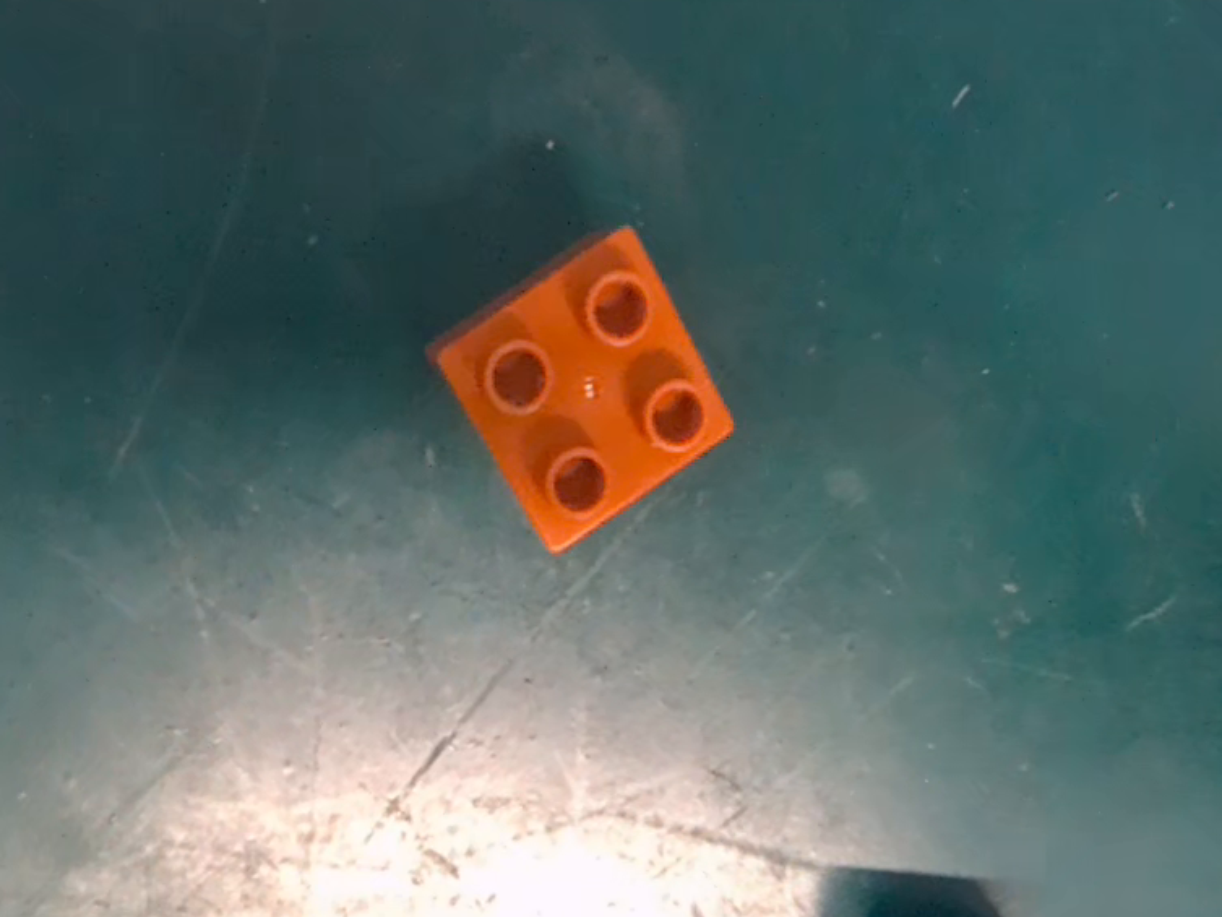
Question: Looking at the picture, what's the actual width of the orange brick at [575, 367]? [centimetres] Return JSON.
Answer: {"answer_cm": 3.1}

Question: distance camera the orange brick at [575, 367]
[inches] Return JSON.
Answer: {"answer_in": 5.9}

